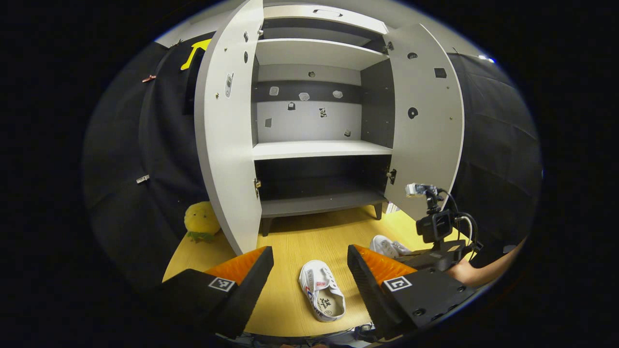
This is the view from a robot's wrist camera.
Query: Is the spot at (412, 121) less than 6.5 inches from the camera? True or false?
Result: false
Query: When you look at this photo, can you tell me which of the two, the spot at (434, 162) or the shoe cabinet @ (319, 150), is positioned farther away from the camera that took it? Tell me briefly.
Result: Looks like the shoe cabinet @ (319, 150).
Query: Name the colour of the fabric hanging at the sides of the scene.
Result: Black or very dark
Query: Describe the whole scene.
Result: A cabinet with its two doors open stands on a yellowish wood-look surface, with dark fabric hanging on both sides. Shoes lie in front of it, and a rounded yellow object sits by the left door. The dark jaws of a gripper with orange parts reach in from the bottom.
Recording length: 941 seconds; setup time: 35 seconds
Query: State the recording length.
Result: The recording length is 941 seconds.
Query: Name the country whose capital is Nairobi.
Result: Nairobi is the capital of Kenya.
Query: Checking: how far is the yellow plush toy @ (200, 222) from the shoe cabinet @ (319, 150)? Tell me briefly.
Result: About 19.3 inches.
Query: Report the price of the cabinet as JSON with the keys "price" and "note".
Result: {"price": null, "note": "The price can't be told from the photo."}
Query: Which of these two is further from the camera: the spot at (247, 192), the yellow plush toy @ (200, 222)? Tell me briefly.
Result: I think the yellow plush toy @ (200, 222).
